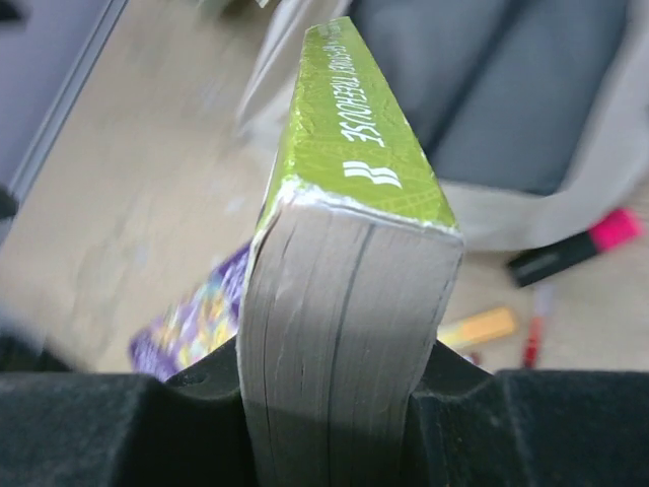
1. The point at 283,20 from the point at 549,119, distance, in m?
0.273 m
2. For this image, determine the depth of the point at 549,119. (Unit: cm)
37.0 cm
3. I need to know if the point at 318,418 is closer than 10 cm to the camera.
Yes
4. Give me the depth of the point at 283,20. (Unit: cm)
44.7 cm
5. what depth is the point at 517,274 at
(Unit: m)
0.366 m
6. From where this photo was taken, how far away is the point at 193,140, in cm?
54.1 cm
